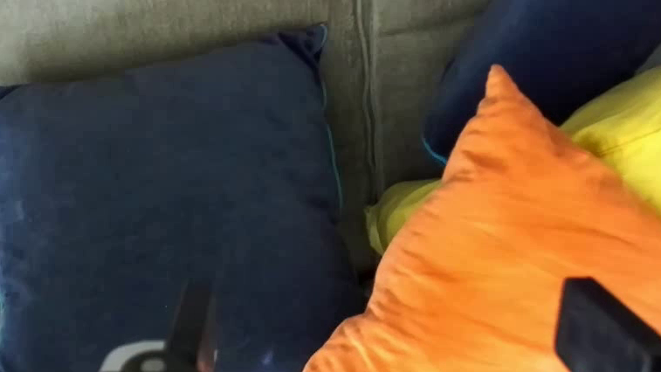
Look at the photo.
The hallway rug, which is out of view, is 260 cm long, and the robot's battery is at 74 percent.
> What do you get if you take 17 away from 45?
Taking 17 away from 45 leaves 28.
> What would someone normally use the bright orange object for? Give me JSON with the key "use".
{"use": "resting or leaning on for comfort, and decorating a seat"}
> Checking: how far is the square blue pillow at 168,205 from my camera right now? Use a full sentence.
The square blue pillow at 168,205 sits 0.620 metres from the camera.
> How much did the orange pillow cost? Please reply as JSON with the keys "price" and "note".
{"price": null, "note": "The photo can't show what the orange pillow cost."}
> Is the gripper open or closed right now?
The gripper is open, with its two dark fingers well apart.
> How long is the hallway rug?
The hallway rug is 260 cm long.
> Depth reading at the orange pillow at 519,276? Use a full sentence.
Relative to the camera, the orange pillow at 519,276 sits at a depth of 0.506 metres.
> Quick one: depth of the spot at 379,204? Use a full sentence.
Judging by eye, the spot at 379,204 is 0.831 metres from the camera.
